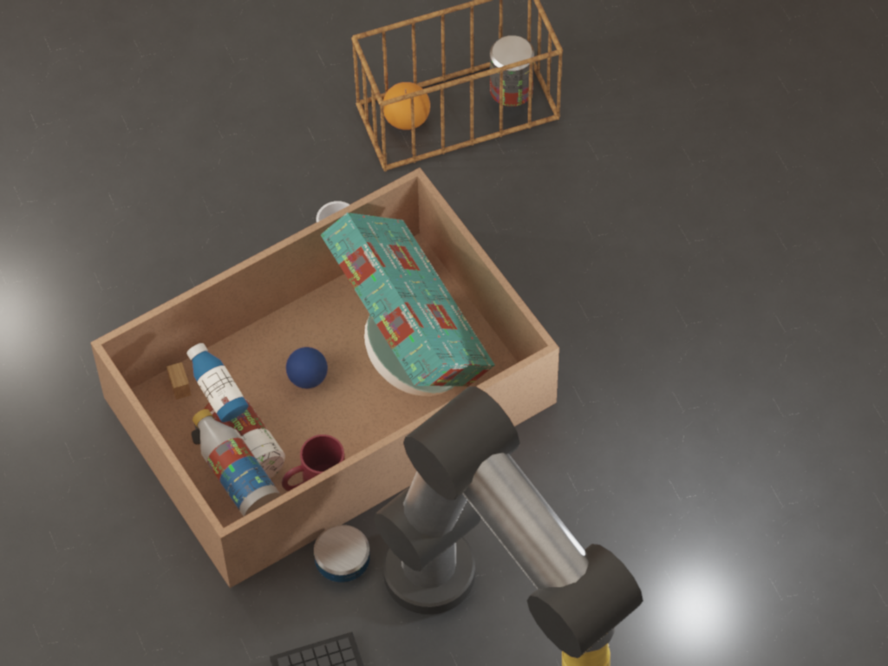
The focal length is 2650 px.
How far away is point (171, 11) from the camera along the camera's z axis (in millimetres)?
4631

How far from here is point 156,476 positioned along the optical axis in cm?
415.5

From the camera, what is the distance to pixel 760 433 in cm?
418.3

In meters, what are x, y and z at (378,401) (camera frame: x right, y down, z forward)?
(-0.104, 0.108, 4.218)

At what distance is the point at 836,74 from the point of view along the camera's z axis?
4.54 meters

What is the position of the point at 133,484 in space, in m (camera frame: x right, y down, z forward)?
(-0.486, 0.237, 4.150)

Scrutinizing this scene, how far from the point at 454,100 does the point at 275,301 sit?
1.681 feet

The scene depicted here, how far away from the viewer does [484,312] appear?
428.0 cm

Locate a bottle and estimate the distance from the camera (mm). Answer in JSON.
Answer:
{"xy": [234, 464], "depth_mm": 4016}

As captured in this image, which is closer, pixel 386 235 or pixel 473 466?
pixel 473 466

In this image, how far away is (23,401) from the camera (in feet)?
13.88

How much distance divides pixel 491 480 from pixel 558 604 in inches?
7.40

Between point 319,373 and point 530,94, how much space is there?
0.61m

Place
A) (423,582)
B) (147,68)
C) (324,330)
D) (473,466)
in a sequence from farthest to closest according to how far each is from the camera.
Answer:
(147,68) > (324,330) > (423,582) > (473,466)

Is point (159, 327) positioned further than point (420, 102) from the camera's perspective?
No

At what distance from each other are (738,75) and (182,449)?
3.835 ft

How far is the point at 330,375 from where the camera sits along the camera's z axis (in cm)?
424.3

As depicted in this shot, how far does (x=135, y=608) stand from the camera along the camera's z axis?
159.04 inches
